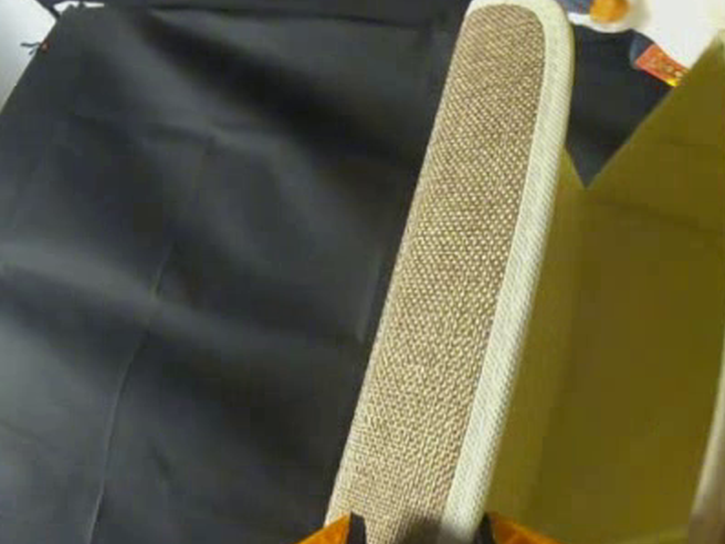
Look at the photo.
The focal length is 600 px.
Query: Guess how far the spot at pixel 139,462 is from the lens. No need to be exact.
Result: about 38 in
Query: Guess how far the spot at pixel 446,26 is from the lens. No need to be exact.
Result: about 38 in
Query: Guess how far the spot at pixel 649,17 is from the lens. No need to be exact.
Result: about 18 in
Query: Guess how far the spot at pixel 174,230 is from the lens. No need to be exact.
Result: about 42 in
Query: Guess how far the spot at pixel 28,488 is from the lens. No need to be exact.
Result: about 39 in
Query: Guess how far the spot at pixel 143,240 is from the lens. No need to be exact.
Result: about 43 in
